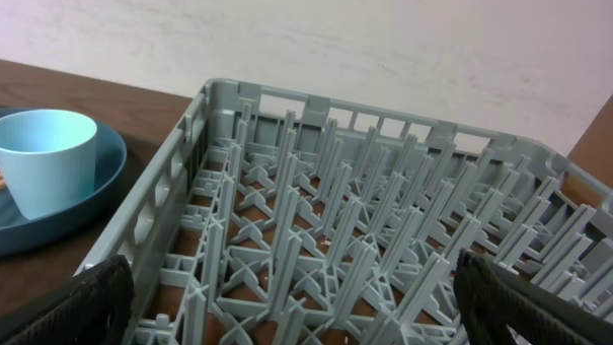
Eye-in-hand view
[INFO] the light blue cup lateral position vs fingertips (m; positive means right): -0.220
[INFO] the light blue cup depth estimate (m): 0.290
